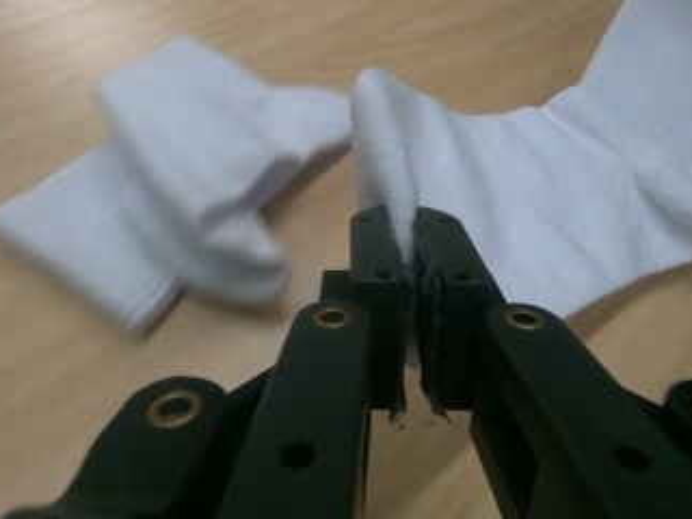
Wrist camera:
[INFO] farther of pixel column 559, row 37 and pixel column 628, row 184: Pixel column 559, row 37.
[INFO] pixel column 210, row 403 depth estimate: 6.2 cm.
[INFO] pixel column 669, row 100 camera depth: 20.0 cm.
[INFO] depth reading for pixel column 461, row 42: 25.4 cm.
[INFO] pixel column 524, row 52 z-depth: 25.5 cm.
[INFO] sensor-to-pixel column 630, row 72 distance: 20.5 cm.
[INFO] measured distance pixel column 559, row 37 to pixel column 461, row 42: 6.2 cm.
